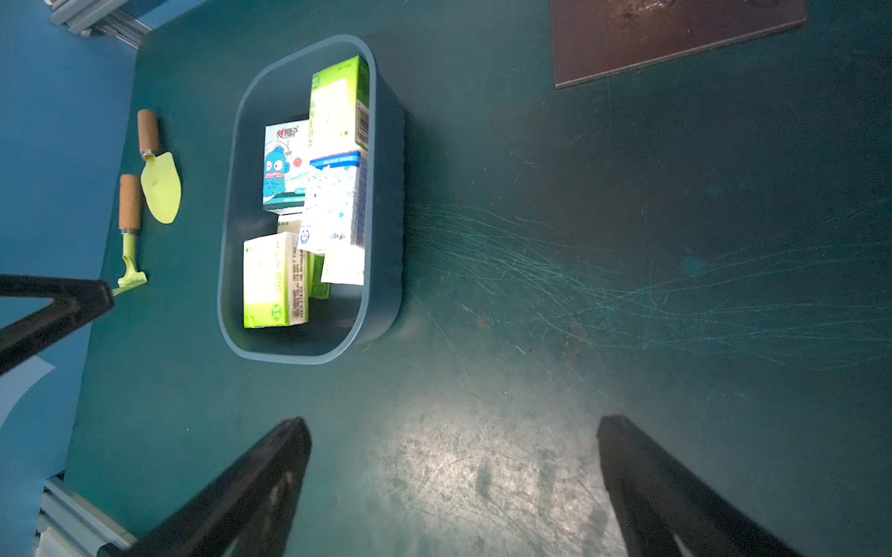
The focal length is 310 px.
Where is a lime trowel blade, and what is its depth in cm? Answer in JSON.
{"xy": [162, 188], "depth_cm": 45.4}
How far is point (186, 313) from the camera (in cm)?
40.2
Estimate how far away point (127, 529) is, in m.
0.397
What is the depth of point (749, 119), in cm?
19.4
